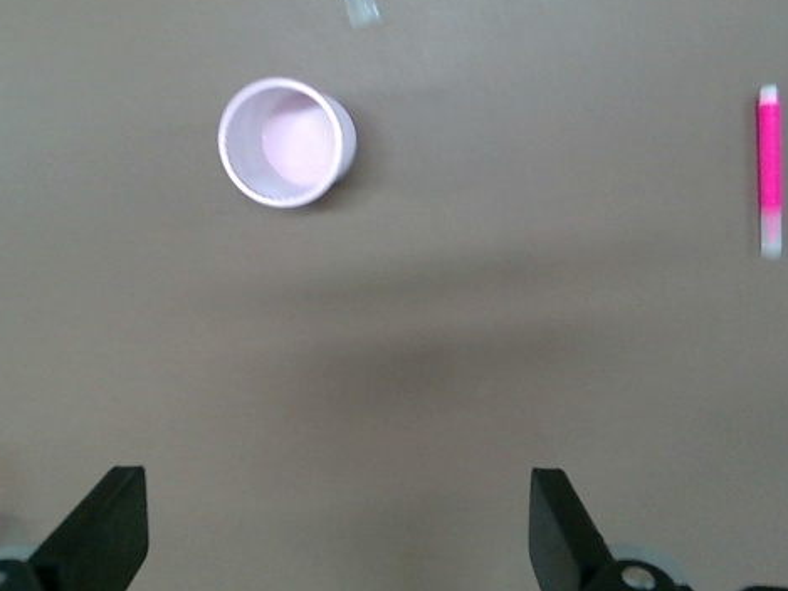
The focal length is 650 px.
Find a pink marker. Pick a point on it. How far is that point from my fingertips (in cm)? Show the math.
Where the fingertips would meet: pixel (340, 483), depth ≈ 16.4 cm
Pink marker: pixel (770, 120), depth ≈ 50.8 cm
Ahead = object depth - fingertip depth = 50.8 - 16.4 = 34.4 cm
Right of the fingertips ≈ 31.6 cm
Down from the fingertips ≈ -15.5 cm
Distance = √(ahead² + right² + down²) = √(34.4² + 31.6² + (-15.5)²) = 49.2 cm
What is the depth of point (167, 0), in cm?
53.8
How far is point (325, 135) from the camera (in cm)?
54.1
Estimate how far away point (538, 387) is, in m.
0.575
